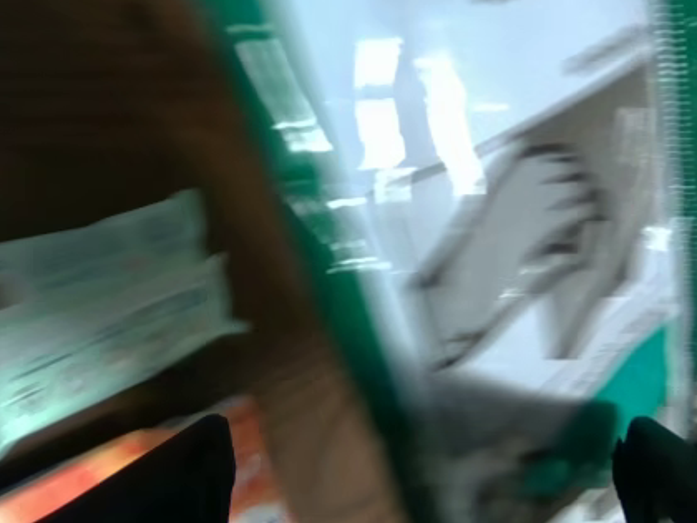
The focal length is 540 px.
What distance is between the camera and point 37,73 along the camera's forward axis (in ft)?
0.957

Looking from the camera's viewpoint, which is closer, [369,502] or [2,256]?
[2,256]

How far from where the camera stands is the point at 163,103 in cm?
33.1

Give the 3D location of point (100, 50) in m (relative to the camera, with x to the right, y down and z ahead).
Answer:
(-0.136, -0.117, 0.317)

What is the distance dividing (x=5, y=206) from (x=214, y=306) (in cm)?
10.6

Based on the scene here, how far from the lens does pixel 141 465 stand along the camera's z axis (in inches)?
3.12

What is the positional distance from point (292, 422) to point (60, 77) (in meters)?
0.224

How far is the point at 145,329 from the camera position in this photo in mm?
277

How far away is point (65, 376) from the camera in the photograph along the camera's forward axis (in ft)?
0.813

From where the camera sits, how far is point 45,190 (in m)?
0.279

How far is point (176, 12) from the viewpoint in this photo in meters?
0.355

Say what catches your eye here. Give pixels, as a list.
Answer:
- blurred packet [518,254]

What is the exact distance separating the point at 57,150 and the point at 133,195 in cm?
4.0

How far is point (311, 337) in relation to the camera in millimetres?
349

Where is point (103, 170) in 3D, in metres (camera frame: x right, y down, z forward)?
(-0.126, -0.048, 0.299)

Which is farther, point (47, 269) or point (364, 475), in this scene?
point (364, 475)

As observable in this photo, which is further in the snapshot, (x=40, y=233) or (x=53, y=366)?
(x=40, y=233)

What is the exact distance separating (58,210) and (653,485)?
0.279m
